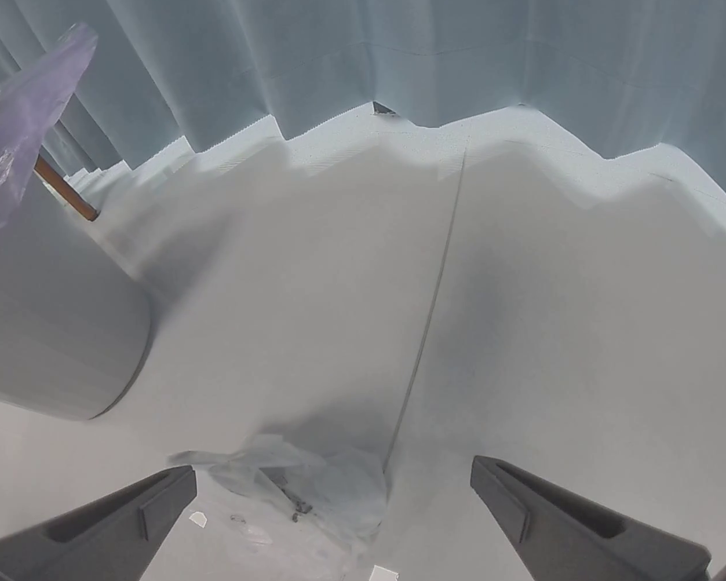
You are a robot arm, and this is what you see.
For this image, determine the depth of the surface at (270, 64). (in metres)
0.304 metres

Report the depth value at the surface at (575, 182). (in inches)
12.1 inches

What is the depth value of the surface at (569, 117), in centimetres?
30.0 centimetres

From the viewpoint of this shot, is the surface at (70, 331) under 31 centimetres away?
yes

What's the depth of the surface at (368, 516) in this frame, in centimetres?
13.8 centimetres

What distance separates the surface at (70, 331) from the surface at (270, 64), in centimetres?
35.4 centimetres

